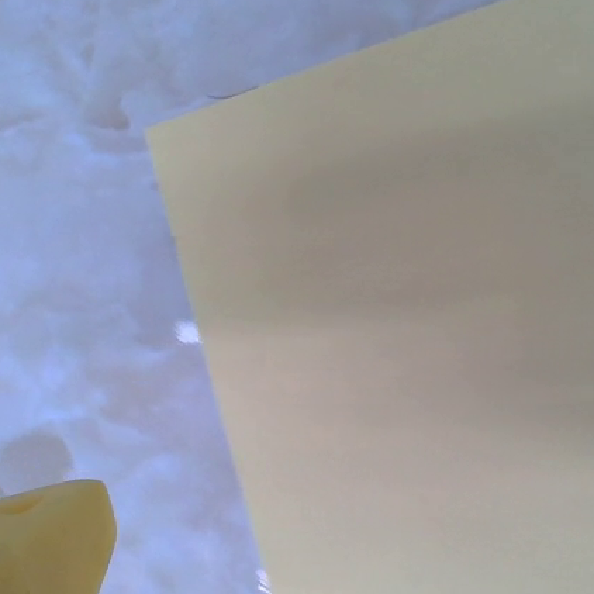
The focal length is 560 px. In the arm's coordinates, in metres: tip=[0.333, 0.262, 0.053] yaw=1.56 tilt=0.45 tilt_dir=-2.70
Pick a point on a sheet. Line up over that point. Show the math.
Sheet: at (518, 320)
Spot straight below the gripper: (417, 431)
Offset right in the image ≈ 0.024 m
Offset up in the image ≈ 0.027 m
Image right, in the arm's axes = (cos(yaw), sin(yaw)) = (cos(1.56), sin(1.56)) = (0.011, 1.000)
Image up, in the arm's axes = (-sin(yaw), cos(yaw)) = (-1.000, 0.011)
Move = offset right × image right + offset up × image up = 0.024 × (0.011, 1.000) + 0.027 × (-1.000, 0.011) = (-0.027, 0.024) m
Goal = tip + move = (0.333, 0.262) + (-0.027, 0.024) = (0.306, 0.286) m
Length of the move = √((-0.027)² + 0.024²) = 0.036 m
Lined up already (within 0.02 m)? 0.036 ≥ 0.02, so no
